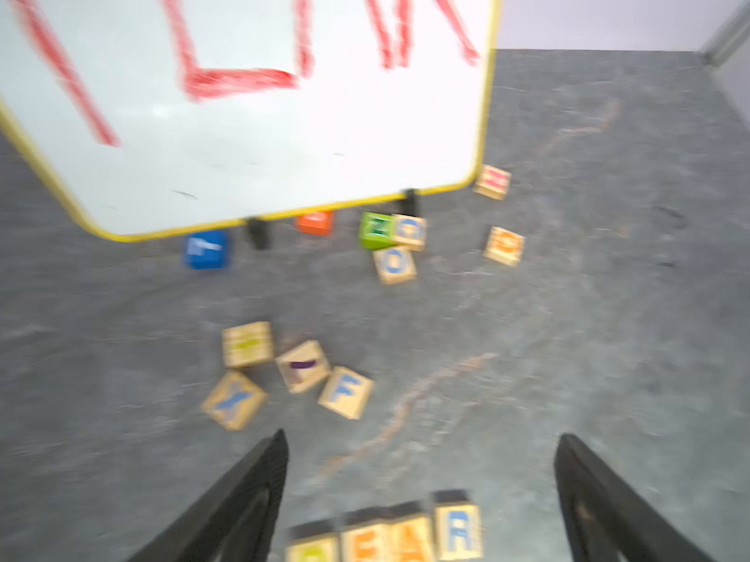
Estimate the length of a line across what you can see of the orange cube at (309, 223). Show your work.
Actual span ≈ 3.5 cm
Edges: (295, 223), (332, 223)
Apparent span = 332 − 295 = 37 px
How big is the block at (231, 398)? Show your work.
Actual span ≈ 3.6 cm
Edges: (215, 386), (253, 416)
Apparent span = √((253 − 215)² + (416 − 386)²) = 48 px
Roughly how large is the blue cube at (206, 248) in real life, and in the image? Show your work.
Actual span ≈ 3.3 cm
Edges: (206, 231), (206, 268)
Apparent span = 268 − 231 = 37 px
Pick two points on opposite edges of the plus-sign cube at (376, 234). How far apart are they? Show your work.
Actual span ≈ 3.5 cm
Edges: (376, 213), (376, 249)
Apparent span = 249 − 213 = 36 px
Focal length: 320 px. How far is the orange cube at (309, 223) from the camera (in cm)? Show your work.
Distance from the camera = focal length × actual span / apparent span = 320 × 3.5 / 37 = 30.3 cm
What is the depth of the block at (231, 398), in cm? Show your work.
Distance from the camera = focal length × actual span / apparent span = 320 × 3.6 / 48 = 24.0 cm
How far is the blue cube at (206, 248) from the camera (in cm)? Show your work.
Distance from the camera = focal length × actual span / apparent span = 320 × 3.3 / 37 = 28.5 cm
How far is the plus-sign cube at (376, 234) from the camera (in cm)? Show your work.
Distance from the camera = focal length × actual span / apparent span = 320 × 3.5 / 36 = 31.1 cm
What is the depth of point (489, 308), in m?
0.314
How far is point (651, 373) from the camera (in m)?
0.310
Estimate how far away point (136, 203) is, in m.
0.261
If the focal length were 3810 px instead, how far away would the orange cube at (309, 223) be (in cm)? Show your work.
Distance from the camera = focal length × actual span / apparent span = 3810 × 3.5 / 37 = 360.4 cm
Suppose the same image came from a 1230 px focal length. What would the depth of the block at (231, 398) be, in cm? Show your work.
Distance from the camera = focal length × actual span / apparent span = 1230 × 3.6 / 48 = 92.2 cm
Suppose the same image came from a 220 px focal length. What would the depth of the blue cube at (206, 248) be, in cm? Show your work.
Distance from the camera = focal length × actual span / apparent span = 220 × 3.3 / 37 = 19.6 cm
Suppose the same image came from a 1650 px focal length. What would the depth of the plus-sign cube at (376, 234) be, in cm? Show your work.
Distance from the camera = focal length × actual span / apparent span = 1650 × 3.5 / 36 = 160.4 cm
